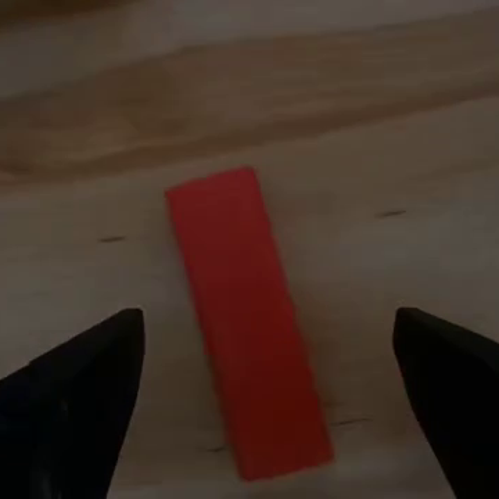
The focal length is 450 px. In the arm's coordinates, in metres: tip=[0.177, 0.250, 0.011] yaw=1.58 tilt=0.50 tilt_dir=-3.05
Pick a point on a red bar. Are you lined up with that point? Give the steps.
Red bar: pixel (246, 319)
Going straight down, the gripper lands at: (271, 331)
Error right in the picture ≈ -0.007 m
Error up in the picture ≈ 0.003 m
Picture right, in the arm's axes = (cos(yaw), sin(yaw)) = (cos(1.58), sin(1.58)) = (-0.009, 1.000)
Picture up, in the arm's axes = (-sin(yaw), cos(yaw)) = (-1.000, -0.009)
Move = error right × picture right + error up × picture up = -0.007 × (-0.009, 1.000) + 0.003 × (-1.000, -0.009) = (-0.003, -0.007) m
New position = tip + move = (0.177, 0.250) + (-0.003, -0.007) = (0.174, 0.243) m
Distance to move = √((-0.003)² + (-0.007)²) = 0.008 m
Lined up (within 0.02 m)? 0.008 < 0.02, so yes
